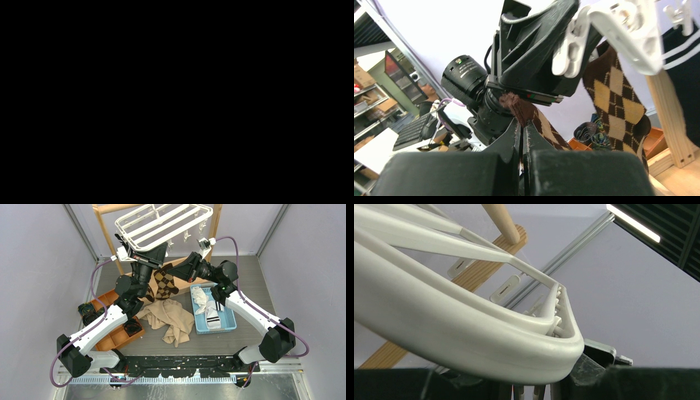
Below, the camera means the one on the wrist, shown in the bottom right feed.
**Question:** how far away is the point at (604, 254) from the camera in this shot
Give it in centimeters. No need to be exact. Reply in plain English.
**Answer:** I'd say 91cm.

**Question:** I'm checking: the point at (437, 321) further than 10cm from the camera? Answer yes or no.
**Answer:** No

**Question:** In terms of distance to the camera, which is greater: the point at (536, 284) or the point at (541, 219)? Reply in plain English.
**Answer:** My answer is the point at (536, 284).

